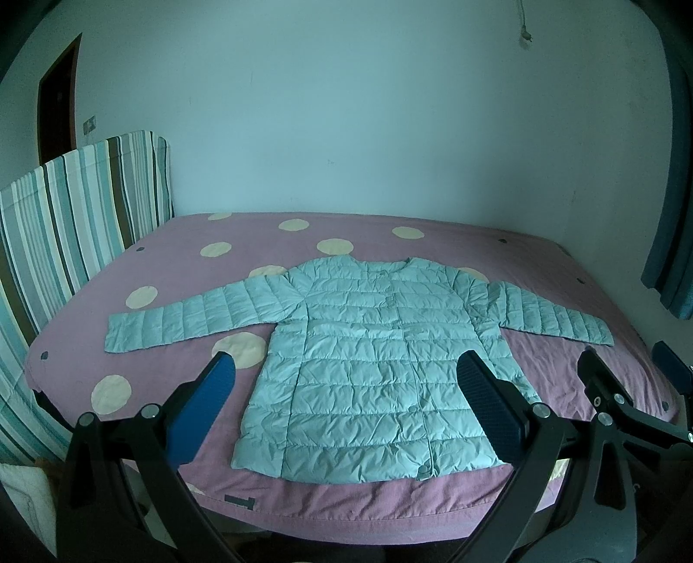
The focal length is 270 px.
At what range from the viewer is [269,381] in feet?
1.221

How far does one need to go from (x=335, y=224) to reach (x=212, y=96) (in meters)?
0.771

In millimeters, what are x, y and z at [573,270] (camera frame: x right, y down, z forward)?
(894, -46, 774)

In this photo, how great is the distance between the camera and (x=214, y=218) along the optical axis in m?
1.015

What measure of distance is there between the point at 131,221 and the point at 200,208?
1.117ft

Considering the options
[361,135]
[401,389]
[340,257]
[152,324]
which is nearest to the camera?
[401,389]

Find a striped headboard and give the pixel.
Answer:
(65, 224)

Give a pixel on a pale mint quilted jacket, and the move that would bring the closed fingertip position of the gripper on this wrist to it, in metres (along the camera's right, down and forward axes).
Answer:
(359, 346), offset (0.022, 0.073, 0.314)

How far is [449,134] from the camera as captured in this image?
842 mm

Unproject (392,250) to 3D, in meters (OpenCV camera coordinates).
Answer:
(0.137, -0.095, 0.793)

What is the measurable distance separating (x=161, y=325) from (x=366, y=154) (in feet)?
2.830

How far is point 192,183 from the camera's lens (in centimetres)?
101.0

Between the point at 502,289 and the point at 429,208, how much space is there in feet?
1.696

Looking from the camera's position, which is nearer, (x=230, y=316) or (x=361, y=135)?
(x=230, y=316)

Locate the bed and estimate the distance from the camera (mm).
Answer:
(433, 243), 846 mm

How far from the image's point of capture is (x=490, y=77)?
687mm

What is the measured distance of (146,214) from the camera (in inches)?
35.22

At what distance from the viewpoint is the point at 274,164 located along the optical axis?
95.9cm

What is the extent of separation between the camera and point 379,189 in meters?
0.987
